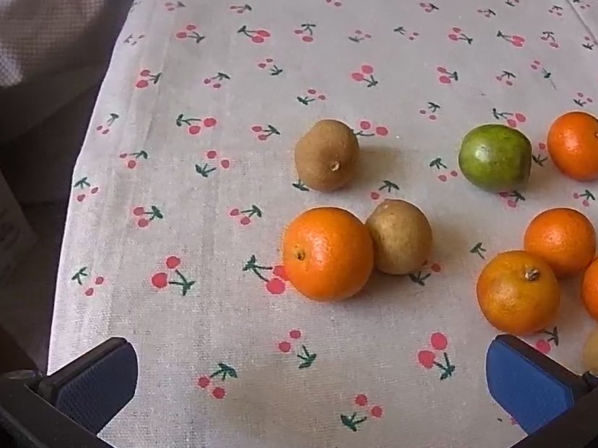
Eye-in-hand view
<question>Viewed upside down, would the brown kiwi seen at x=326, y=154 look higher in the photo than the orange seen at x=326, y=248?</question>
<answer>no</answer>
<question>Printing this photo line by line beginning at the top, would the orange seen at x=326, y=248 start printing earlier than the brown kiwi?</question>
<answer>no</answer>
